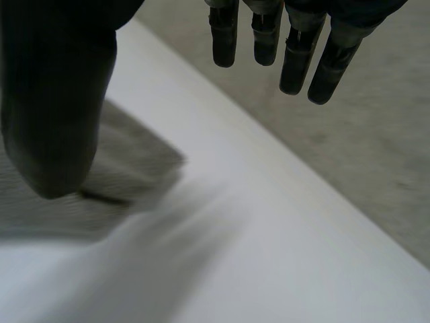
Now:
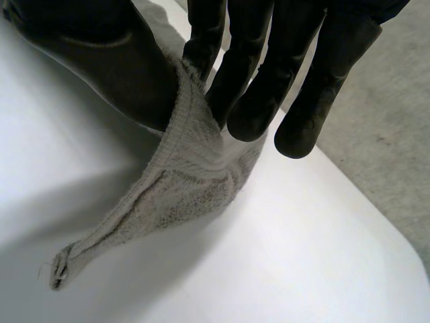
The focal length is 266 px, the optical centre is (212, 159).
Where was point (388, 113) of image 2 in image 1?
[406, 160]
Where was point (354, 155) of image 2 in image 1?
[377, 200]
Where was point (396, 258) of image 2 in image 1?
out of view
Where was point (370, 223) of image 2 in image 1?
[402, 272]
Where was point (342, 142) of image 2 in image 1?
[364, 188]
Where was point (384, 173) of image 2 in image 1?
[410, 217]
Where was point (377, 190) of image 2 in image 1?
[405, 233]
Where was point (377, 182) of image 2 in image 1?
[404, 225]
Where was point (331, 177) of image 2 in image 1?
[357, 226]
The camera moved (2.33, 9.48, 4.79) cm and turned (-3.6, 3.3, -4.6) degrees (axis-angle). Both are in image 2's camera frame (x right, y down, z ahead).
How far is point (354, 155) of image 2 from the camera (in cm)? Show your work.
Same point in image 1: (377, 200)
Lens distortion: small
Without the rotation = (377, 200) rotated by (3.6, -3.3, 4.6) degrees = (352, 194)
Disparity in y = 194 - 155 = 39 px
Pixels from centre = 194 - 159 = 35 px
Depth = (focal length * move down - pixels from centre * move ahead) / disparity = (266 * 9.48 - 35 * 4.79) / 39 = (2521.68 - 167.65) / 39 = 2354.03 / 39 = 60.4 cm
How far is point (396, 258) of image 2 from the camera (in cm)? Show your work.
Same point in image 1: out of view, so can't triangulate
Depth by eye ≈ 47.2 cm
